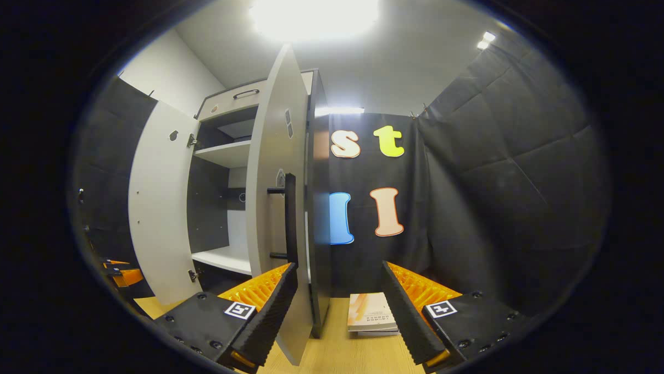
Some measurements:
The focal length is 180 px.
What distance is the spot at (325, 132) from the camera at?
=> About 656 millimetres.
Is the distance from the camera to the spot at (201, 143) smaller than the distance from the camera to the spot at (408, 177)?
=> Yep.
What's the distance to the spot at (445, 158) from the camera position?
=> About 847 millimetres.
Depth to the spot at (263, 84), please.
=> About 538 millimetres.
